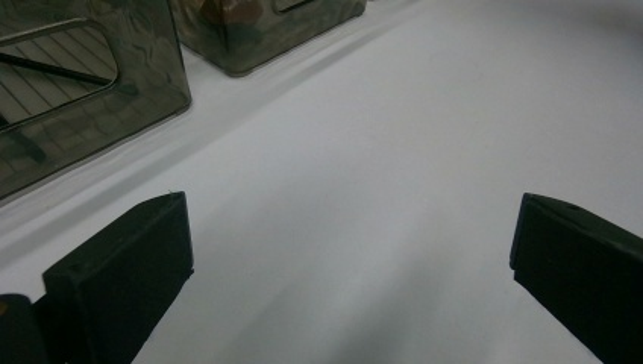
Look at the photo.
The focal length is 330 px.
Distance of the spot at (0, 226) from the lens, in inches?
Approximately 5.5 inches
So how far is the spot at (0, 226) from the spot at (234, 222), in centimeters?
Approximately 9.8 centimeters
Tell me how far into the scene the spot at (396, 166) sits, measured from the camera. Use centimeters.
Approximately 18.3 centimeters
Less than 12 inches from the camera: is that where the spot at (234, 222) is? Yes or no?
Yes
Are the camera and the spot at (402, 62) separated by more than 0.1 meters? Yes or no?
Yes
